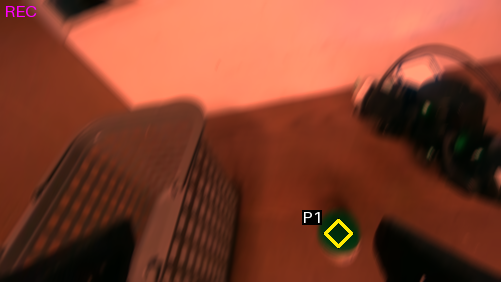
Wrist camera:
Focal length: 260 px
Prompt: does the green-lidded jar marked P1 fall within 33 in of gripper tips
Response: yes

